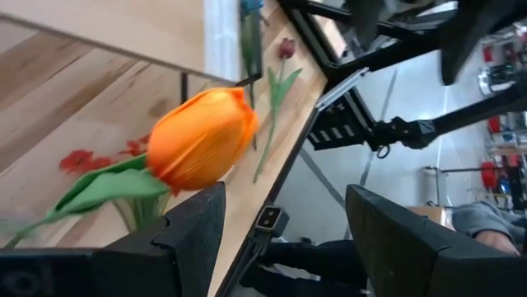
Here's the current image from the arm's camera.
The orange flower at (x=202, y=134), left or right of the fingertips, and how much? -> Left: 3.3 centimeters
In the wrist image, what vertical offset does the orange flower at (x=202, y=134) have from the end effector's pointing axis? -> Up: 2.7 centimeters
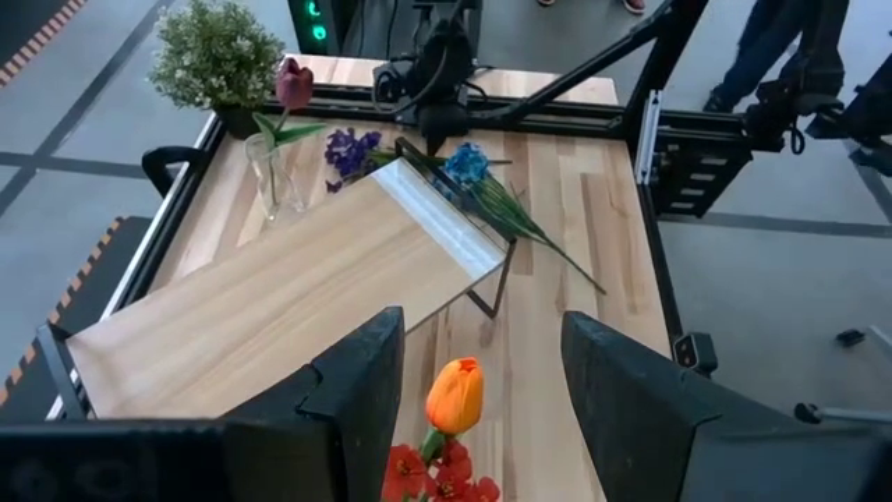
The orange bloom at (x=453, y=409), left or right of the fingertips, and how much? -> Left: 0.8 centimeters
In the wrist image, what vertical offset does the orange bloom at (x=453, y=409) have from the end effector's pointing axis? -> Down: 13.7 centimeters
